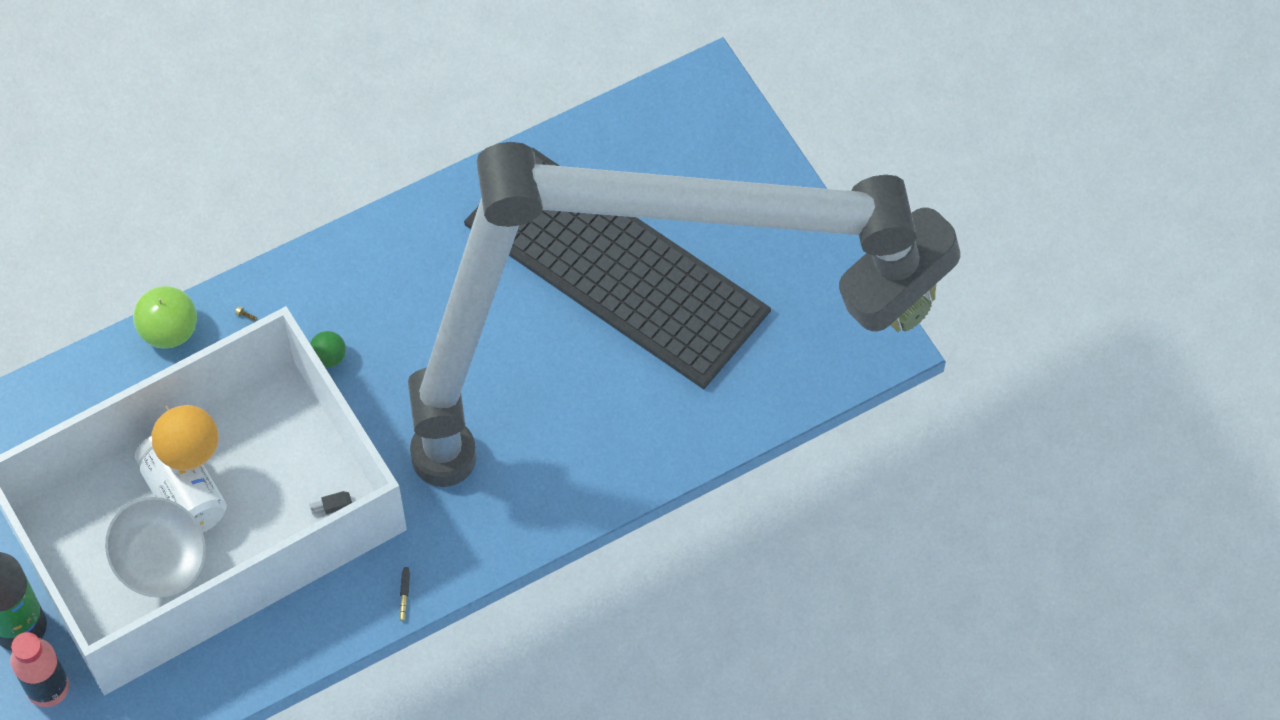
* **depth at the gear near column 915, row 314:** 304 centimeters
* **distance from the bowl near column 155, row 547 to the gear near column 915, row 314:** 87 centimeters
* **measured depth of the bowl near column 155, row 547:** 309 centimeters
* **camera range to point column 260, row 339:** 317 centimeters
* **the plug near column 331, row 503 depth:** 316 centimeters
